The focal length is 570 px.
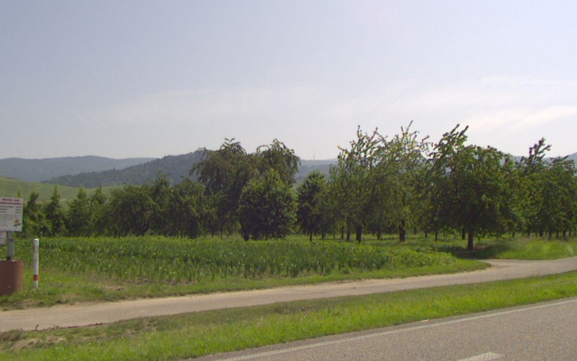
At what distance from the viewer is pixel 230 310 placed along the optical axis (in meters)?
12.0

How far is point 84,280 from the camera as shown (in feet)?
56.8

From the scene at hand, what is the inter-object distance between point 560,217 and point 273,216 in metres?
26.3

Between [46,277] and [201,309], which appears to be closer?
[201,309]

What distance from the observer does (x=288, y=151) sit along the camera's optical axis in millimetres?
62806

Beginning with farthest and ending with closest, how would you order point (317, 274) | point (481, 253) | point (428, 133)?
point (428, 133), point (481, 253), point (317, 274)

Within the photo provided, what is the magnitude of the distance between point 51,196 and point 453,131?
51.7m

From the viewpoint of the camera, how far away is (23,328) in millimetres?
9750

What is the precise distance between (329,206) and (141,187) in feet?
83.1

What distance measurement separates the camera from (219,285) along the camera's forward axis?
16777mm

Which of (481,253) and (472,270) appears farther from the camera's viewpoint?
(481,253)

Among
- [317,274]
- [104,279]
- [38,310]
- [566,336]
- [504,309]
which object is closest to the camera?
[566,336]

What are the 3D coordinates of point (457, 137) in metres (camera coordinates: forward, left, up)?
(40.77, -11.70, 2.83)

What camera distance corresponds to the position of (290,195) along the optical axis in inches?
1936

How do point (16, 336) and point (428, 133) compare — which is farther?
point (428, 133)

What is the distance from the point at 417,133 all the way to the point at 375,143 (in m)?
8.98

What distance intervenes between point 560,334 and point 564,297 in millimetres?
5451

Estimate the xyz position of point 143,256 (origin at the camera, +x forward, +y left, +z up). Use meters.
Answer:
(24.37, 6.40, -3.20)

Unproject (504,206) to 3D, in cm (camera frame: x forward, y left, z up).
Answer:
(3961, -1461, -176)

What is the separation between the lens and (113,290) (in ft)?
47.9

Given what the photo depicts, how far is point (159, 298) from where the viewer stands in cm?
1475

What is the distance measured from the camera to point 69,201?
73919mm

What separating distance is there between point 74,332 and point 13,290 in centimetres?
502
